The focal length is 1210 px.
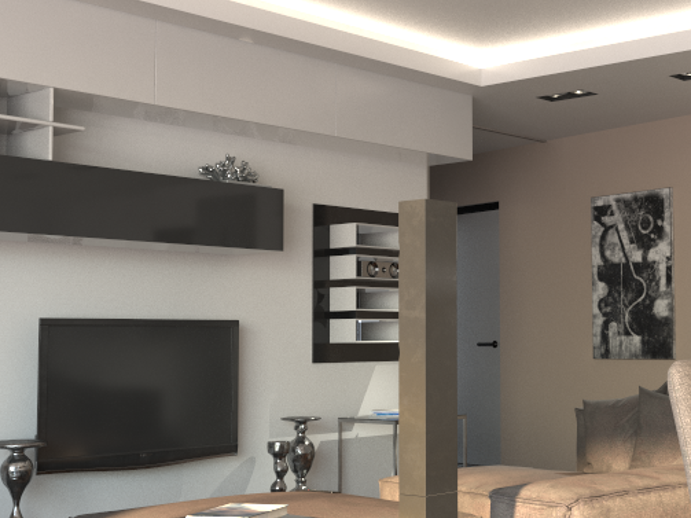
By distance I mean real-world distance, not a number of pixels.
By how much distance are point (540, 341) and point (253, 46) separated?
12.3 ft

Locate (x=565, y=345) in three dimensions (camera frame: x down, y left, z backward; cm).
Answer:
(64, -161, -878)

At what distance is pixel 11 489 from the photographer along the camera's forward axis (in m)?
5.35

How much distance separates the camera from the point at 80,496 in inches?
232

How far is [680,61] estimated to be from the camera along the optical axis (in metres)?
6.37

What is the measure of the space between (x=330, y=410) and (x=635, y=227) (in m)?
2.64

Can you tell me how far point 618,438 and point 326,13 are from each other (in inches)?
109

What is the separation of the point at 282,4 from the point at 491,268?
3.91 meters

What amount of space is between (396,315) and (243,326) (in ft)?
3.78

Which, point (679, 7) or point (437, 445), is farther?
point (679, 7)

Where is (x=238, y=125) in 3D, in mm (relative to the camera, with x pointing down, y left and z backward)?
(-681, 534, -6336)

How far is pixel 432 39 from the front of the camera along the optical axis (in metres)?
6.81

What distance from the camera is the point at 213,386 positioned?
628cm

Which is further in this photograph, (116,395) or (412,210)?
(116,395)

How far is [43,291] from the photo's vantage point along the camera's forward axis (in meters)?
5.83

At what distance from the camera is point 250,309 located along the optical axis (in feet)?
21.8

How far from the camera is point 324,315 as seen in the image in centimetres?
699

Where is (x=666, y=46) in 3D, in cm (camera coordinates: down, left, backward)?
(-113, -169, -622)

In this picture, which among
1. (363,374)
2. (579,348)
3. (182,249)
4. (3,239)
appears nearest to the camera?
(3,239)

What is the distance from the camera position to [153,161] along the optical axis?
20.6ft

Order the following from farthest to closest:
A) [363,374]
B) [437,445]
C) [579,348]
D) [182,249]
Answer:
[579,348], [363,374], [182,249], [437,445]

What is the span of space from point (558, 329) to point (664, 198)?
4.55 ft

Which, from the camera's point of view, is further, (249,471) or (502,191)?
(502,191)
